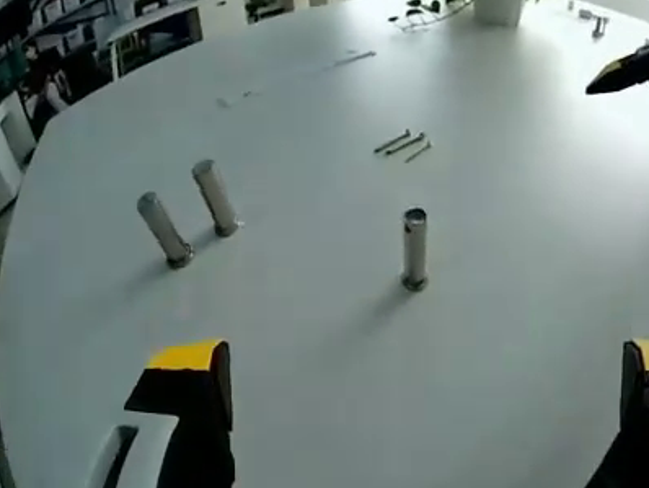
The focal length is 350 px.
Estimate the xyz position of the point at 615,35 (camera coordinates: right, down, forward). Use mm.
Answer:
(886, -659, 648)

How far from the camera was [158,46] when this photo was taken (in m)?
3.813

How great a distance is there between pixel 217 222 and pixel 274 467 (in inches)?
7.72

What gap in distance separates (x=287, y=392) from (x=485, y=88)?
45.2 centimetres

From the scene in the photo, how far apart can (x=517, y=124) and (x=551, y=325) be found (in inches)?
10.53

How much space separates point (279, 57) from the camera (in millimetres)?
614

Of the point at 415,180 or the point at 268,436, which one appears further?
the point at 415,180

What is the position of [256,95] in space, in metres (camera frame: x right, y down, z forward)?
(-0.115, -0.221, 0.496)

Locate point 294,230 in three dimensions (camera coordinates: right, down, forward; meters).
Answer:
(-0.025, -0.010, 0.288)

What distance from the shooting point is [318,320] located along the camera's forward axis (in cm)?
22.9

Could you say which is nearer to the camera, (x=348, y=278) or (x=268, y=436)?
(x=268, y=436)

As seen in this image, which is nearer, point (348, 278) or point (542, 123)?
point (348, 278)

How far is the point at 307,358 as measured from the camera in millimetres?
213

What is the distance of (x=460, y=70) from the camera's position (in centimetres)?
47.0

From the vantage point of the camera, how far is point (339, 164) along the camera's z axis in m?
0.339

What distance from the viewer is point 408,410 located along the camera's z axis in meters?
0.178

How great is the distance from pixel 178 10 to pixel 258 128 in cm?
293.4

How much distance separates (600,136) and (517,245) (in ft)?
0.787

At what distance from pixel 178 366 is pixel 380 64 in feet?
1.823

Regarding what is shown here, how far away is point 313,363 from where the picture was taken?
0.688ft

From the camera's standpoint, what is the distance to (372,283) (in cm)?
24.2

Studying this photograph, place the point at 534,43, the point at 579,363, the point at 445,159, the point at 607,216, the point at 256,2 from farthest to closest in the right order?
the point at 256,2 > the point at 534,43 > the point at 445,159 > the point at 607,216 > the point at 579,363

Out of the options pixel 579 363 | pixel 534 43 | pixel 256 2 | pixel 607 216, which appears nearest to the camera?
pixel 579 363
